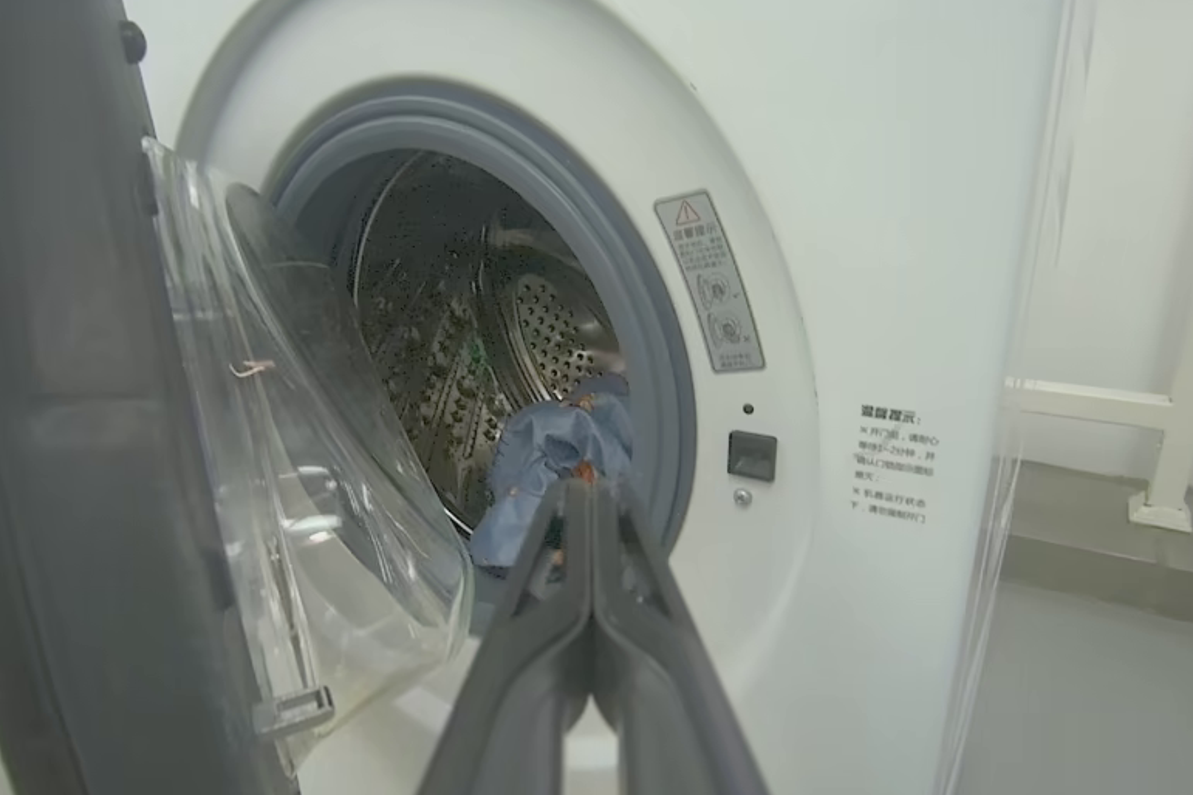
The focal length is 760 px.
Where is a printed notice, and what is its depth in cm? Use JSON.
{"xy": [689, 218], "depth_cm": 32.7}
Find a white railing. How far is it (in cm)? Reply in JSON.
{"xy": [1192, 419], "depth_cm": 97.4}
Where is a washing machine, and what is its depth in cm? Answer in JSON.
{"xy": [613, 71], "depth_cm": 32.1}
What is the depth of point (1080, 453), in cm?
113.4
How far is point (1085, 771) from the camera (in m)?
0.737
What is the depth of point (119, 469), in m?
0.156
